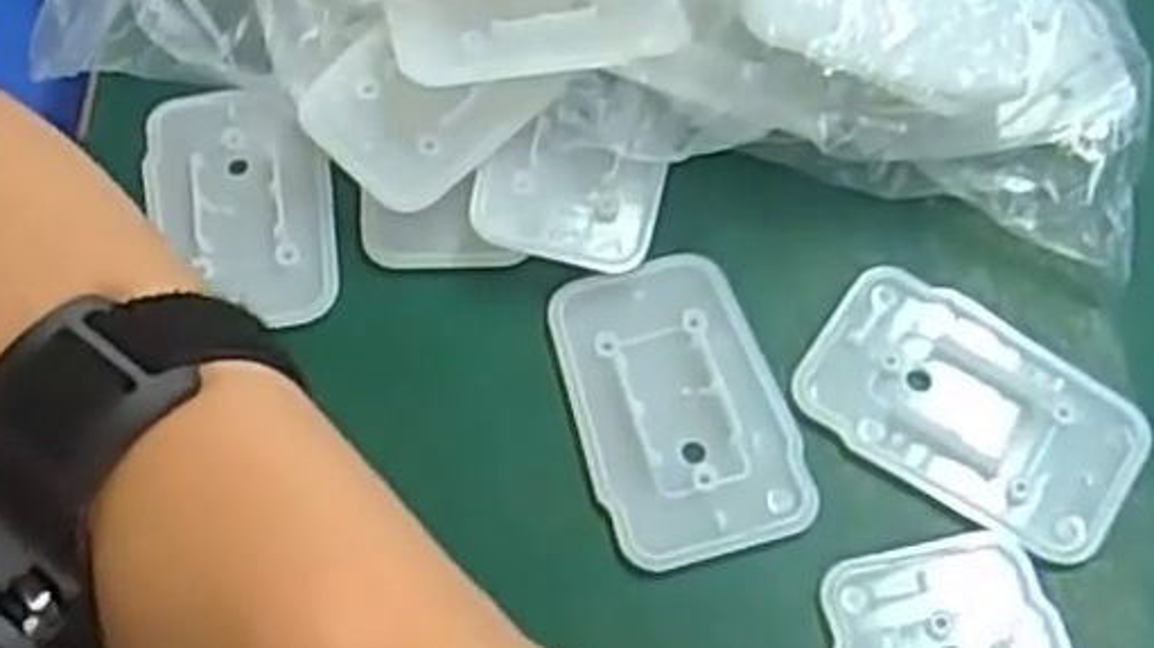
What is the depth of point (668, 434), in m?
0.312
